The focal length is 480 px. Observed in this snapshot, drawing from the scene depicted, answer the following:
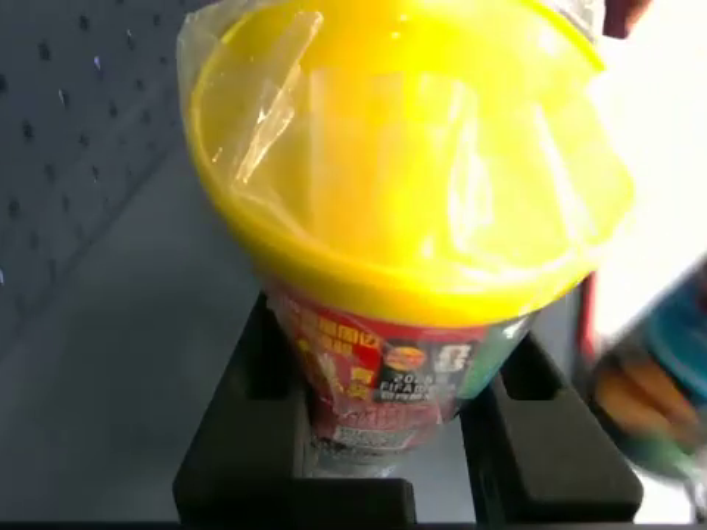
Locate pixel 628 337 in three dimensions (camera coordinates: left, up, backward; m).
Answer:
(-0.108, -0.029, -0.193)

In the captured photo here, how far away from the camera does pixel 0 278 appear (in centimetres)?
21.6

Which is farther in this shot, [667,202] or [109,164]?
[667,202]

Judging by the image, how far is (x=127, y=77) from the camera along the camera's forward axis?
9.89 inches

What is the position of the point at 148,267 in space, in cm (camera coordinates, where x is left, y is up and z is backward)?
(11.3, -0.1, -26.2)

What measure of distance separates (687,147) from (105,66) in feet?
1.460

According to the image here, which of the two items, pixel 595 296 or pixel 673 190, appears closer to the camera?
pixel 595 296

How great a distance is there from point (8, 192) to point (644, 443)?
0.283 metres

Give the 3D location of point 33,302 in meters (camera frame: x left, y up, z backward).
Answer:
(0.162, -0.019, -0.239)

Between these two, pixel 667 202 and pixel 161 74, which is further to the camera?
pixel 667 202

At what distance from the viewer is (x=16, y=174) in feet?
0.680

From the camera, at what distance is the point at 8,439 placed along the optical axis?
0.208 m

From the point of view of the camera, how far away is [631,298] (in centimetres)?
31.4

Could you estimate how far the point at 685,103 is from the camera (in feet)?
1.470

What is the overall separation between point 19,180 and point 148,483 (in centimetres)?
14.5

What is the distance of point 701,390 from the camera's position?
0.540 feet

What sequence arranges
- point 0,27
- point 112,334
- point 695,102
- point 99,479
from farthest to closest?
1. point 695,102
2. point 112,334
3. point 99,479
4. point 0,27

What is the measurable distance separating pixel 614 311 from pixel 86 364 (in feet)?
0.999

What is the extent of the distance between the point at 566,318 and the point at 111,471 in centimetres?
25.3

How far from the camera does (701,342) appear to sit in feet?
0.529

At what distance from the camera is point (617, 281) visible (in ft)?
1.047

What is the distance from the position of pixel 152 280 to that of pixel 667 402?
0.793 feet

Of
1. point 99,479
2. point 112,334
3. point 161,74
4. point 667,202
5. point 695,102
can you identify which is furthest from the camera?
point 695,102
